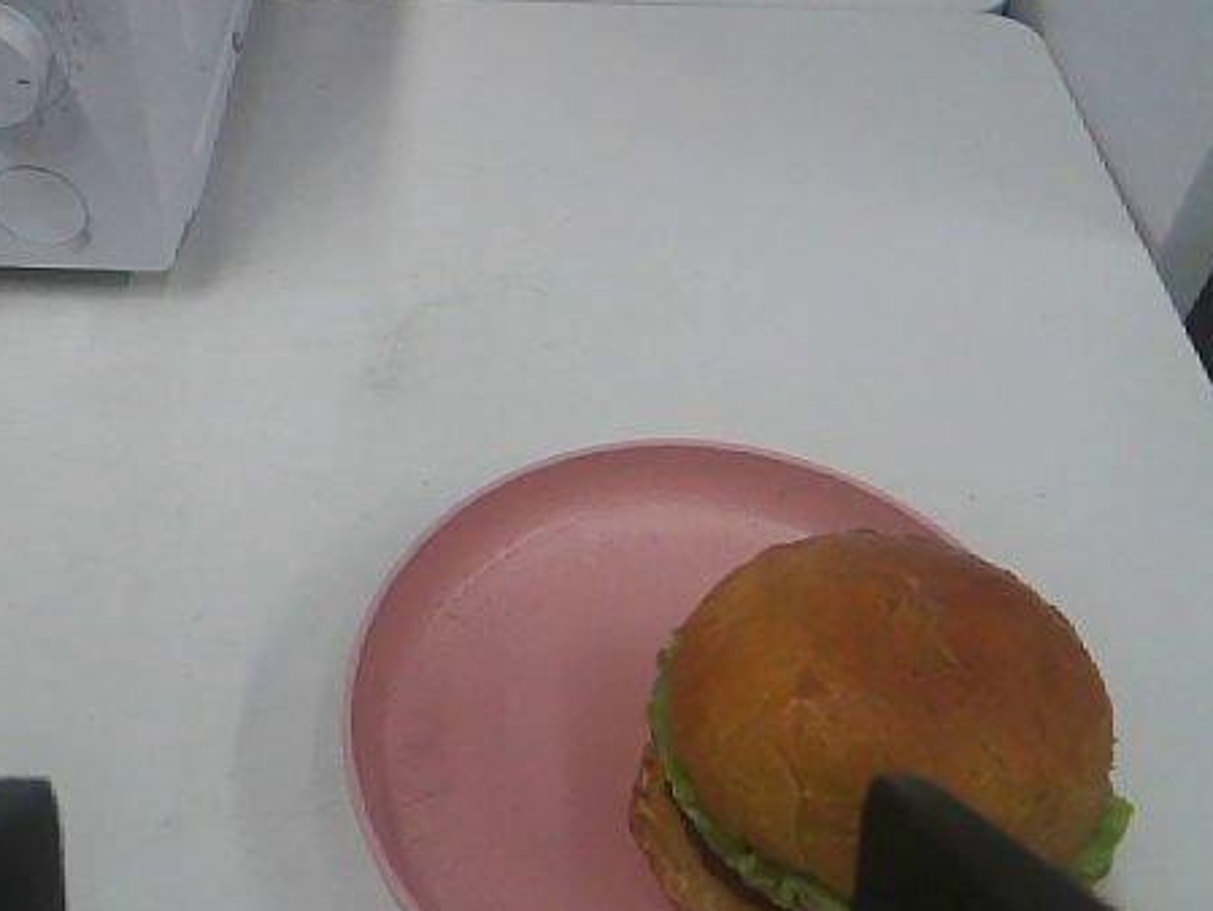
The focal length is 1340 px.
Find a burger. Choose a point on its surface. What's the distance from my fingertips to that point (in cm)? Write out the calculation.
Where the fingertips would meet: pixel (464, 871), depth ≈ 12.0 cm
Burger: pixel (844, 660), depth ≈ 30.5 cm
Ahead = object depth - fingertip depth = 30.5 - 12.0 = 18.5 cm
Right of the fingertips ≈ 8.6 cm
Down from the fingertips ≈ 0.0 cm
Total distance = sqrt(ahead^2 + right^2 + down^2) = sqrt(18.5^2 + 8.6^2 + 0.0^2) = 20.4 cm
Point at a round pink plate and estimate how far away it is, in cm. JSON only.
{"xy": [520, 625], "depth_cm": 42.8}
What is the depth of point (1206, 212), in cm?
55.1
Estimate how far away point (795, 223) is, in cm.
57.6
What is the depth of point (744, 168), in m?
0.601
